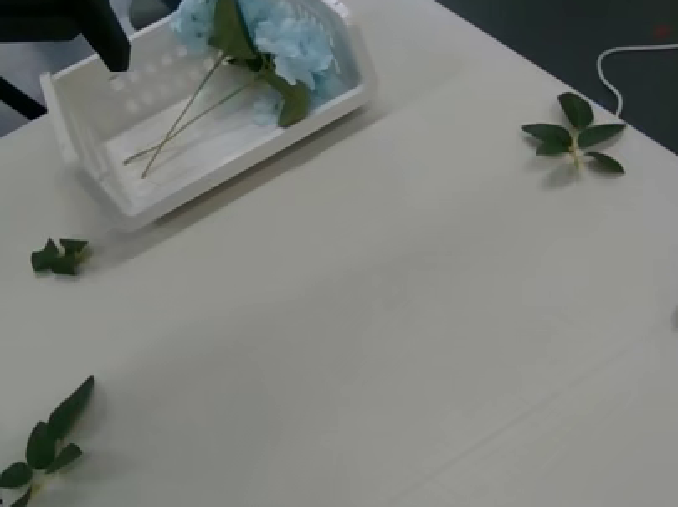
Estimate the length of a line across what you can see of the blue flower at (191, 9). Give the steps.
True size ≈ 4.1 cm
Edges: (180, 7), (213, 14)
Apparent size = √((213 - 180)² + (14 - 7)²) = 34 px
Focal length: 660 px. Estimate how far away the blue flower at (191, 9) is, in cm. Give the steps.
Distance from the camera = focal length × true size / apparent size = 660 × 4.1 / 34 = 79.6 cm
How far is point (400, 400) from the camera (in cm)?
56.1
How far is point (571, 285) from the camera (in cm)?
59.2
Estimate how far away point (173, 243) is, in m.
0.767
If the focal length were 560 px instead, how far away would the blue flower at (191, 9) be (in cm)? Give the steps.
Distance from the camera = focal length × true size / apparent size = 560 × 4.1 / 34 = 67.5 cm
